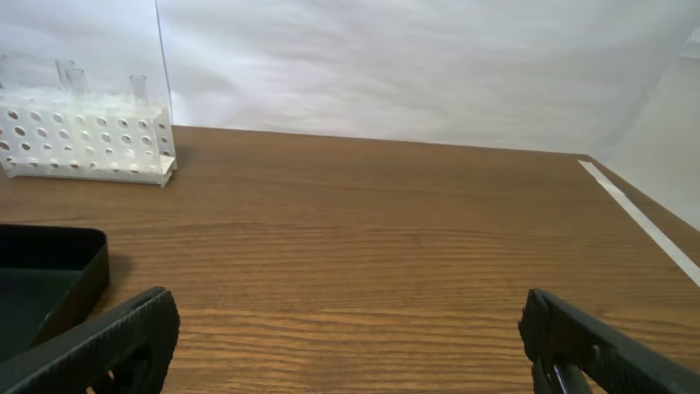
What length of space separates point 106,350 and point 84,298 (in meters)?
0.247

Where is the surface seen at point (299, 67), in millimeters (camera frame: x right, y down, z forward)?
(-77, -210, 564)

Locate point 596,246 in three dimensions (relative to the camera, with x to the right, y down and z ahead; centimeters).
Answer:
(30.8, 5.8, 44.2)

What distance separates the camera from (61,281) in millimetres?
300

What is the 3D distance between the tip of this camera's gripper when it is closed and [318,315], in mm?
219

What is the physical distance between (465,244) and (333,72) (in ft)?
1.117

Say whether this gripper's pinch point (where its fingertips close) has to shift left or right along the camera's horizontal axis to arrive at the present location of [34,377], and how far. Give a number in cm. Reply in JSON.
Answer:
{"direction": "left", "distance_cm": 5.0}

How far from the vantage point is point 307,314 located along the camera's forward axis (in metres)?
0.305

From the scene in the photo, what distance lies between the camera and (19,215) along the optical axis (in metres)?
0.368

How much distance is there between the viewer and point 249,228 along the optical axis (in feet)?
1.296

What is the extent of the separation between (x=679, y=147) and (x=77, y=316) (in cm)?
84.7

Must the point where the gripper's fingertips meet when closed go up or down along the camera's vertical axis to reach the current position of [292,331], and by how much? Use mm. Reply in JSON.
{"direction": "down", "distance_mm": 75}

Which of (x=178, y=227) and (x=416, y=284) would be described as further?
(x=178, y=227)

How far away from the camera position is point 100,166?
0.422m

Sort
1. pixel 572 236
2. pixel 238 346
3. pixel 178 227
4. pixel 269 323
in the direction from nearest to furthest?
pixel 238 346 < pixel 269 323 < pixel 178 227 < pixel 572 236

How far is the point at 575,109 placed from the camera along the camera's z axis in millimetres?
650

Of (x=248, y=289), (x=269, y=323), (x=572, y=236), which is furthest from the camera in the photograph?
(x=572, y=236)

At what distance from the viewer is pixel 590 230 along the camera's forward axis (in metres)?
0.474

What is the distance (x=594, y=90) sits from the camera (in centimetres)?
63.0

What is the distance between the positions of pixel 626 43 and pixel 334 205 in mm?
563

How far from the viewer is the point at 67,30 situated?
0.502 m

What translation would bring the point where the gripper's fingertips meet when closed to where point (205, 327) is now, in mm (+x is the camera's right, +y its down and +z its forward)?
(-114, 70, 183)

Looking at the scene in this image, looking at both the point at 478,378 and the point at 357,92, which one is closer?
the point at 478,378

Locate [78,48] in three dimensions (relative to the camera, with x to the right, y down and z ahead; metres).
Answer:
(-0.392, -0.221, 0.516)

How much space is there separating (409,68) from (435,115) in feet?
0.324

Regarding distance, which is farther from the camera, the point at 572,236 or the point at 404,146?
the point at 404,146

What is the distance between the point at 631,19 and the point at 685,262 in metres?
0.390
